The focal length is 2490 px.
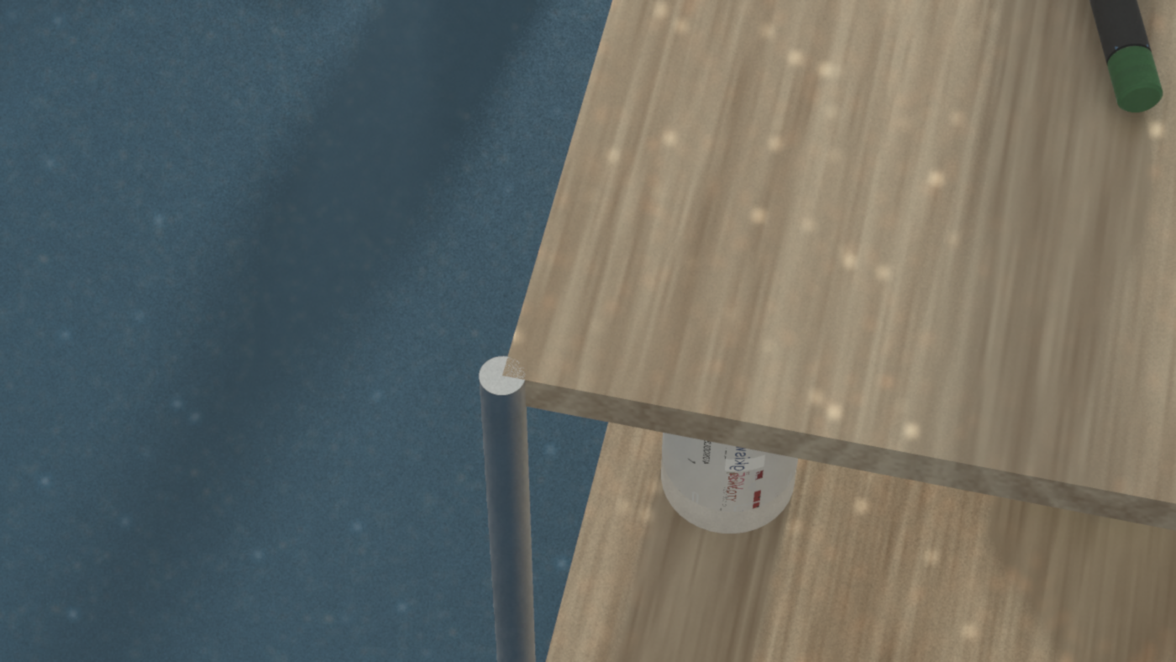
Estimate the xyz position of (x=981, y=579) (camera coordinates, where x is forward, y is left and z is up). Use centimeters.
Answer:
(84.5, -13.4, -8.4)

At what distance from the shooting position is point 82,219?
122.6 cm

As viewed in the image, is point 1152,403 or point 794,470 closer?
point 1152,403

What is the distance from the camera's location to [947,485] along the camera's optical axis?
24.35 inches

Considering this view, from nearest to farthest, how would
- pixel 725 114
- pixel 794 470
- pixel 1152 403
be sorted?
pixel 1152 403 < pixel 725 114 < pixel 794 470

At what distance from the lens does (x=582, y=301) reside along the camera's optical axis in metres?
0.636

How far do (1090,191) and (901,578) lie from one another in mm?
225

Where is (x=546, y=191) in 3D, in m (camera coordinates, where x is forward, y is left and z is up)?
(1.236, 0.021, 0.069)

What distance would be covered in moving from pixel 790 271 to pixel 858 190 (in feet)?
0.107

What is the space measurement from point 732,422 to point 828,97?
0.107 m

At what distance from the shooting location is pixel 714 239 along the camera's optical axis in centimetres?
64.7

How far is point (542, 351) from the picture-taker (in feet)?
2.058

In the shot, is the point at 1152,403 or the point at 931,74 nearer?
the point at 1152,403

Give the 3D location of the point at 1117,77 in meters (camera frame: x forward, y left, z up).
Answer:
(0.667, -0.142, 0.068)

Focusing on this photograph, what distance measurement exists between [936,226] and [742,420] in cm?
8.0

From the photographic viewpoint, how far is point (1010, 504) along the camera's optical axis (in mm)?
861

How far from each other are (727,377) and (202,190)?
2.162ft

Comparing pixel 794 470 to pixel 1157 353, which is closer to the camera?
pixel 1157 353

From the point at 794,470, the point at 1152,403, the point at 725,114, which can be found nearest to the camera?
the point at 1152,403

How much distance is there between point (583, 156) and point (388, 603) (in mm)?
481

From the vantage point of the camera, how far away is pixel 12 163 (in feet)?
4.088

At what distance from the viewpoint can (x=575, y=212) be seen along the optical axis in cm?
65.2

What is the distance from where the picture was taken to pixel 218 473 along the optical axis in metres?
1.143
